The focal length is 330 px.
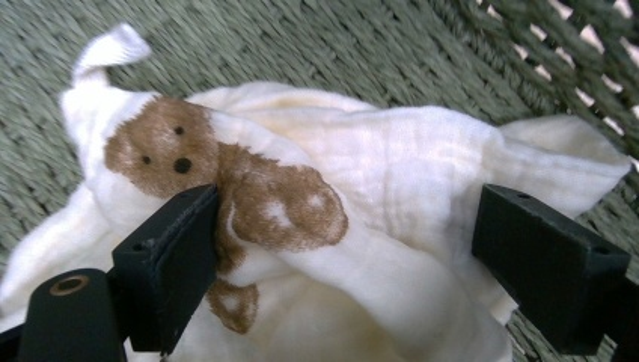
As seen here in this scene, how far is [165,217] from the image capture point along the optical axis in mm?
73

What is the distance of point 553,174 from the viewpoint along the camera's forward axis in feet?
0.279

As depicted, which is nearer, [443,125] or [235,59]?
[443,125]

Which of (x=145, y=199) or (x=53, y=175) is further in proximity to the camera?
(x=53, y=175)

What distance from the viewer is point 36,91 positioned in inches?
4.84

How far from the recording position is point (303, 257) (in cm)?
8.1

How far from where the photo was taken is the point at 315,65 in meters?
0.118

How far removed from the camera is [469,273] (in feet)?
0.301

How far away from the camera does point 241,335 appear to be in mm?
92

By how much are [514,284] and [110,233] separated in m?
0.111

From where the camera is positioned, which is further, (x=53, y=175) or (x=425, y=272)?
(x=53, y=175)

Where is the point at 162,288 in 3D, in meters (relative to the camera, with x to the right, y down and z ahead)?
(-0.031, 0.021, 0.065)

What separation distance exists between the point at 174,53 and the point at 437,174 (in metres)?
0.103

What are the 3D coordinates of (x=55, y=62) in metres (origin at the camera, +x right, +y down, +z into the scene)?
(-0.101, -0.045, 0.124)

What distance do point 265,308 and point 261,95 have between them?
6.1 centimetres

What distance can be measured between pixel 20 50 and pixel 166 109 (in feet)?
0.288

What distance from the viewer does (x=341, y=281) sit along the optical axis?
0.083m

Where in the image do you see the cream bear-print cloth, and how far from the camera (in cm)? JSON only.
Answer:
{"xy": [362, 181], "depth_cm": 9.1}
